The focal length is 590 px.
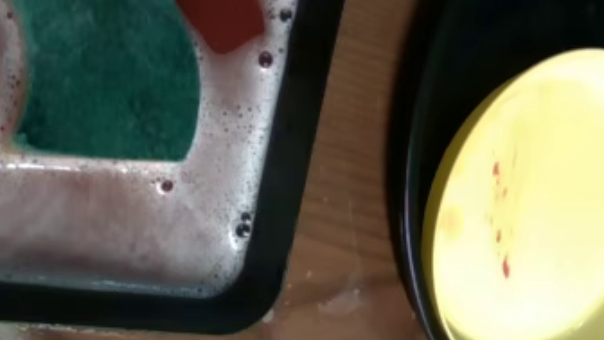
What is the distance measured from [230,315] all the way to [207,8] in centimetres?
13.1

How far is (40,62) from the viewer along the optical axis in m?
0.197

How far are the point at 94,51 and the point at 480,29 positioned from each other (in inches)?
7.54

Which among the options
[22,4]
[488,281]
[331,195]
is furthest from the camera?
[488,281]

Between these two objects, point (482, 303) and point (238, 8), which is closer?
point (238, 8)

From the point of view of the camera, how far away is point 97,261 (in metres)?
0.229

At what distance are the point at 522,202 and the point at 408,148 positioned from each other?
9.2cm

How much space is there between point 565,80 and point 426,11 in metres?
0.087

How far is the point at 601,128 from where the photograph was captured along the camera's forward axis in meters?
0.359

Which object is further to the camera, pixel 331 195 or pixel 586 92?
pixel 586 92

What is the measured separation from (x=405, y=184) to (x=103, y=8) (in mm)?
157

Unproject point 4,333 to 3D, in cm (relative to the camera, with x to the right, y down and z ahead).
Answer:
(-12.3, 6.8, 22.2)

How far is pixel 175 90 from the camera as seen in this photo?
221 mm

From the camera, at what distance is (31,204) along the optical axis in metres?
0.213

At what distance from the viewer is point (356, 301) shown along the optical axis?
307 mm

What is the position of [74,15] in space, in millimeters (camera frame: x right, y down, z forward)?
(-78, -53, 196)

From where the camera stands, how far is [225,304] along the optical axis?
0.840ft

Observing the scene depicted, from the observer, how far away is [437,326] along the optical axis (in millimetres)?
297

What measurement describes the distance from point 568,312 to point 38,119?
327 millimetres

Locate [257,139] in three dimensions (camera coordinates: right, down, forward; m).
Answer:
(-0.020, -0.013, 0.257)

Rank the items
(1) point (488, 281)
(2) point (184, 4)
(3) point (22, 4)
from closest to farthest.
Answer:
1. (3) point (22, 4)
2. (2) point (184, 4)
3. (1) point (488, 281)

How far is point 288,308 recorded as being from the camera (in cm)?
28.7

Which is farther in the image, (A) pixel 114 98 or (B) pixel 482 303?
(B) pixel 482 303
